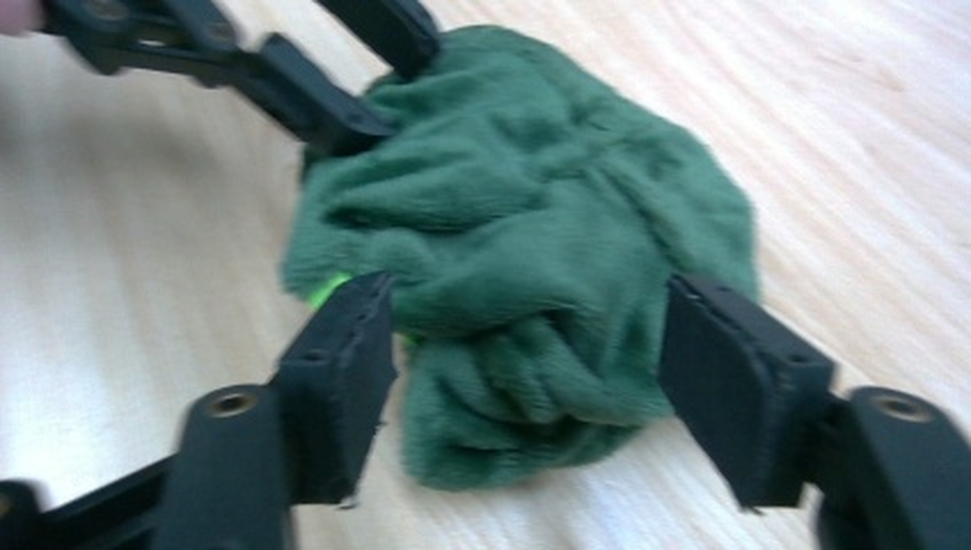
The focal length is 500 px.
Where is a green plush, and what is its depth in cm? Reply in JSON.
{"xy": [537, 200], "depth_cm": 13.7}
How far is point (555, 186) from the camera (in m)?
0.14
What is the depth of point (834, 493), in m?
0.07
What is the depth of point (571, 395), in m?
0.12
